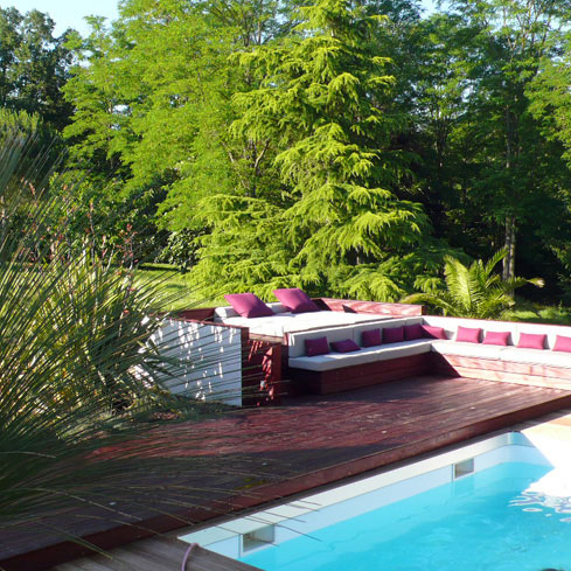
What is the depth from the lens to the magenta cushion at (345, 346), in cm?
962.5
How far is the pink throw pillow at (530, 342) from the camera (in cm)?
1009.4
